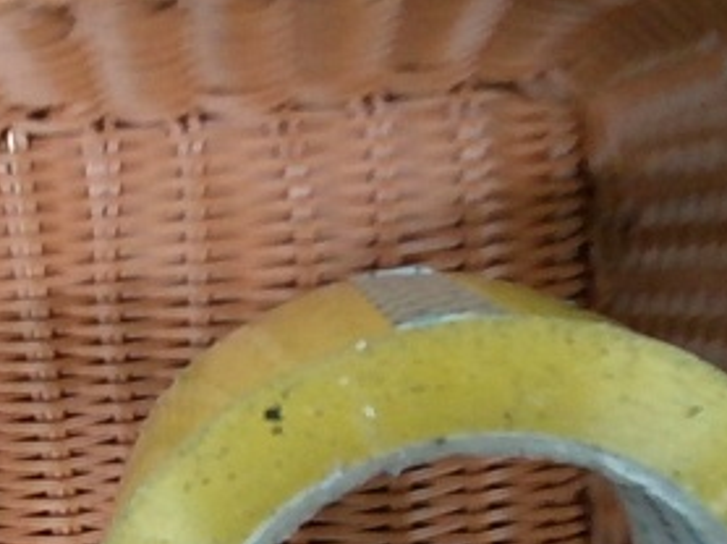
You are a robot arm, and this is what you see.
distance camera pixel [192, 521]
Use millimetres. 125
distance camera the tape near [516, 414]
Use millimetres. 128
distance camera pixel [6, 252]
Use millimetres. 241
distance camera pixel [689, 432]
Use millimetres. 130
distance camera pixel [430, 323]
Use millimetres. 128
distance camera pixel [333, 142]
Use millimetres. 247
